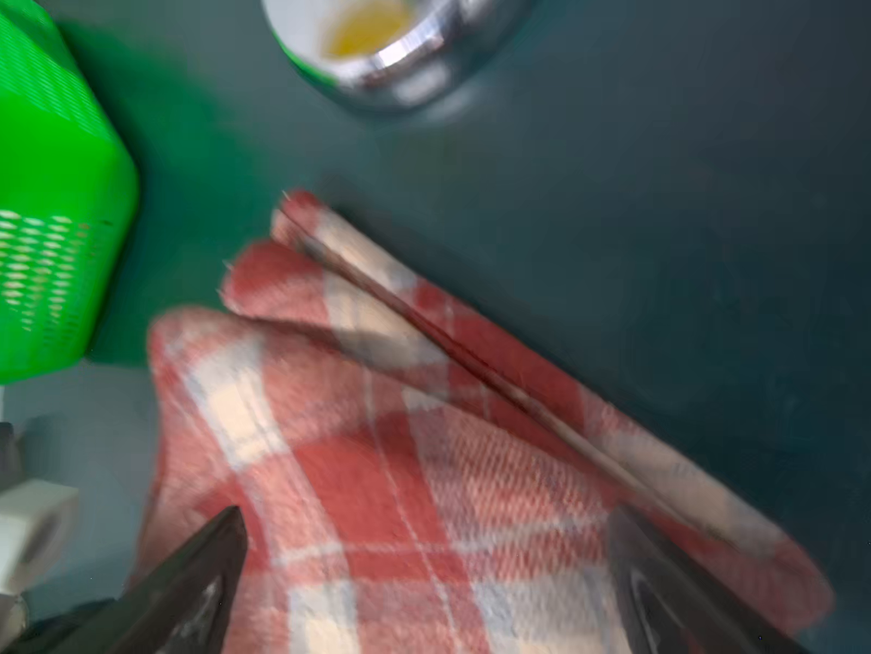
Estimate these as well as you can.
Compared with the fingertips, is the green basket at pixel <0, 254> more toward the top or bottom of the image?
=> top
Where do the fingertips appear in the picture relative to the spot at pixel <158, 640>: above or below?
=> above
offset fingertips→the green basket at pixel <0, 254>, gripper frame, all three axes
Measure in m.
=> 0.262 meters to the left / 0.021 meters up / 0.159 meters forward
